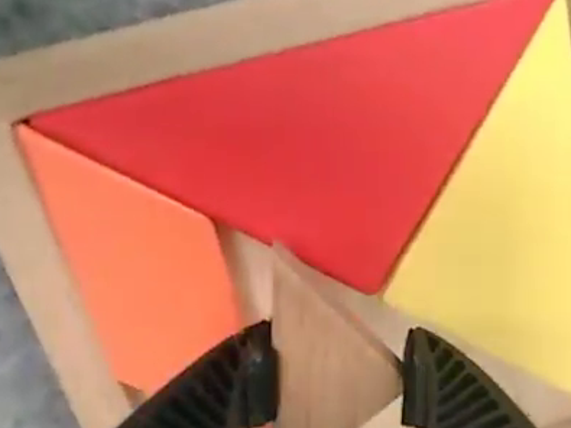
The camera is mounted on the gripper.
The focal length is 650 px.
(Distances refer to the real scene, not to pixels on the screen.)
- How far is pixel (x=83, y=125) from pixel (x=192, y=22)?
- 27 mm
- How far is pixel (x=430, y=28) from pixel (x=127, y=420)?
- 91 mm
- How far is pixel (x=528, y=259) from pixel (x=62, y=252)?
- 101 mm
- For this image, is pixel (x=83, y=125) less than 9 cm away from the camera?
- No.
